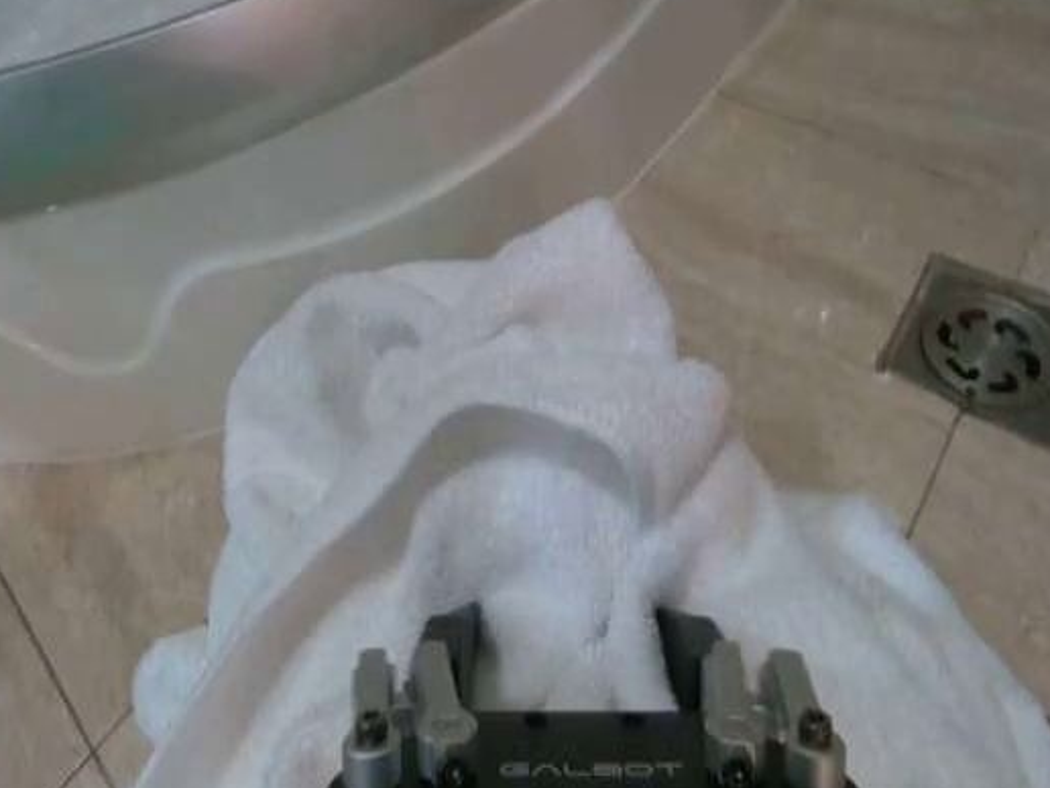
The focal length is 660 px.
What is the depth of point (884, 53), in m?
0.592
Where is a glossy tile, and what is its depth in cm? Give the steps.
Position in the image: (106, 546)
Edges: (87, 465), (114, 720)
Size in pixels = √((114 − 87)² + (720 − 465)²) = 256 px
Real size ≈ 16.0 cm
Depth = focal length × real size ÷ size in pixels = 660 × 16.0 ÷ 256 = 41.2 cm
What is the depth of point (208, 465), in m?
0.463
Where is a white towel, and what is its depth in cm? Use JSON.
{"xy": [491, 430], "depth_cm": 21.9}
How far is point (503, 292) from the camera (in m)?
0.261
